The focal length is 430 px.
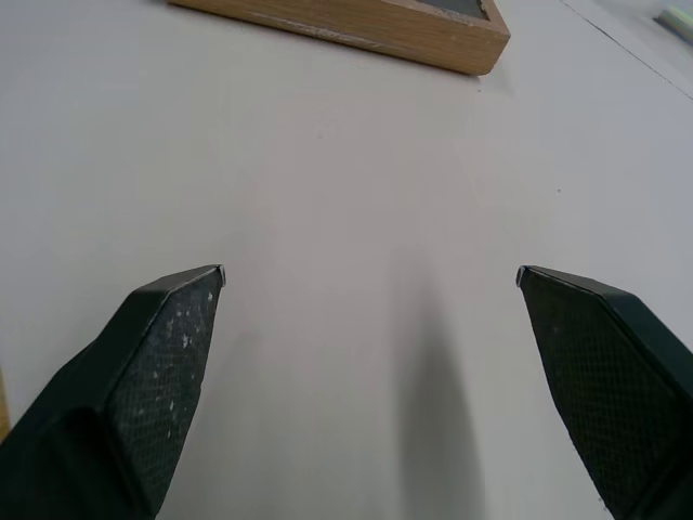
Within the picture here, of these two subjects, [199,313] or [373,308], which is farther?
[373,308]

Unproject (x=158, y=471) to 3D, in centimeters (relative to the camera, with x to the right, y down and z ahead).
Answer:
(-2.9, 3.3, 6.6)

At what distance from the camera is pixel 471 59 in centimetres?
21.2

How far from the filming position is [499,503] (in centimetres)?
10.1

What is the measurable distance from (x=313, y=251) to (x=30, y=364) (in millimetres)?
77

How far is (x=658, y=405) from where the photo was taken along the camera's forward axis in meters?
0.06

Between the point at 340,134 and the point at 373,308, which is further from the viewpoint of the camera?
the point at 340,134

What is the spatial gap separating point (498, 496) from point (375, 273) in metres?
0.07

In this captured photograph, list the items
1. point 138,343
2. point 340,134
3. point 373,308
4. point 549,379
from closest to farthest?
point 138,343, point 549,379, point 373,308, point 340,134

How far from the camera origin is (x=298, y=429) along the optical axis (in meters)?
0.10

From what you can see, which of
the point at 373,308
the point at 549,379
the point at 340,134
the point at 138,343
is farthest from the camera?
the point at 340,134

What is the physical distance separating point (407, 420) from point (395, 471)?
1.3cm

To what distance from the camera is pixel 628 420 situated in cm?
6.3

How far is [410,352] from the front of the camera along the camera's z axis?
0.396 feet

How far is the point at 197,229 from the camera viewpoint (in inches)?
5.05

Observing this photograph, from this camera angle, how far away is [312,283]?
128 millimetres

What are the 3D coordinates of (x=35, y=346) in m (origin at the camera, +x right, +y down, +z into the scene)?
(-0.071, 0.020, 0.098)

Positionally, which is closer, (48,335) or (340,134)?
(48,335)

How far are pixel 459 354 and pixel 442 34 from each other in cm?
15.7

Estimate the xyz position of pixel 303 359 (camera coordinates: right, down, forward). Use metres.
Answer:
(-0.010, 0.026, 0.113)

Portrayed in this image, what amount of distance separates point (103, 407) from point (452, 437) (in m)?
0.09

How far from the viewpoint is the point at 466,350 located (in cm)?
12.4

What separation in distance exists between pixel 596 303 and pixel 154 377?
73 mm
